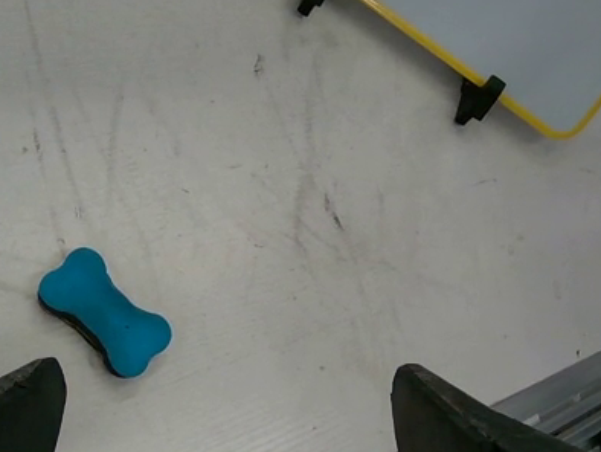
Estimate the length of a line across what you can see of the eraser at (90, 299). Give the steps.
Real span ≈ 7.0 cm
Endpoints: (56, 267), (152, 359)
Span in pixels = sqrt((152 - 56)^2 + (359 - 267)^2) = 133 px
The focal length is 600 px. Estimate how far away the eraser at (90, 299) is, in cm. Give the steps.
Distance from the camera = focal length * real span / span in pixels = 600 * 7.0 / 133 = 31.6 cm
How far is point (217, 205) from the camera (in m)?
0.373
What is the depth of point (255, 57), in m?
0.400
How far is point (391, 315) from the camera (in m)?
0.407
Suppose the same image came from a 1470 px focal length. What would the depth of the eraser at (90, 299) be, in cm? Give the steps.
Distance from the camera = focal length * real span / span in pixels = 1470 * 7.0 / 133 = 77.4 cm
